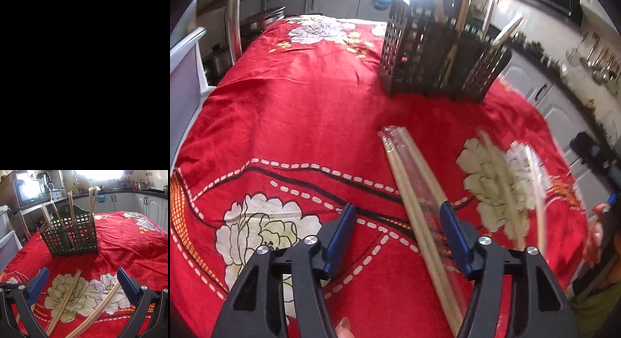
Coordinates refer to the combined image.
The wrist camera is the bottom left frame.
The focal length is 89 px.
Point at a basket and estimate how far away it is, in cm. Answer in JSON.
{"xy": [72, 234], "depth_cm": 26.7}
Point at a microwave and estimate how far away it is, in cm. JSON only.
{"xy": [28, 191], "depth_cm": 57.2}
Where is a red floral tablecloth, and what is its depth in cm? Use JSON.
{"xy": [134, 243], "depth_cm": 25.9}
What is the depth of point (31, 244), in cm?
47.5
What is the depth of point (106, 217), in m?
0.529
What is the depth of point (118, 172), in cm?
147.7
